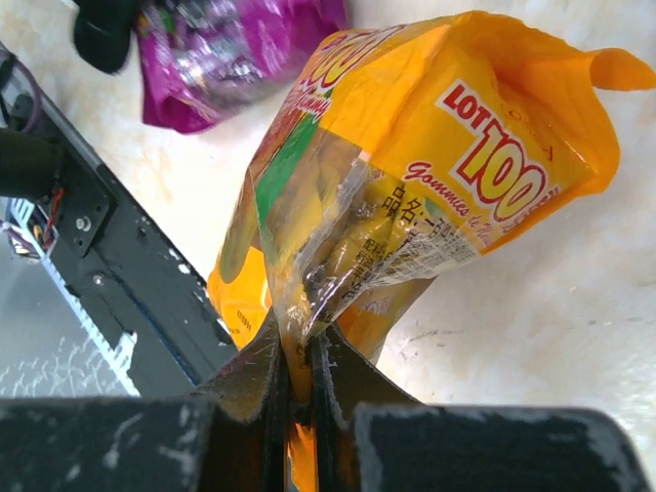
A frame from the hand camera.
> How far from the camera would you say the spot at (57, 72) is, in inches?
roughly 17.5 inches
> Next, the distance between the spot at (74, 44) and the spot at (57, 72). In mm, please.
roughly 192 millimetres
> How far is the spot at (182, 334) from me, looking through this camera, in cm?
roughly 35.4 centimetres
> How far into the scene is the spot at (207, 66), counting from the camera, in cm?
roughly 27.8 centimetres
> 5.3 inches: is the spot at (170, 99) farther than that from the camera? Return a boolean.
true
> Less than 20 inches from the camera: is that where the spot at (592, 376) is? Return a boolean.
true
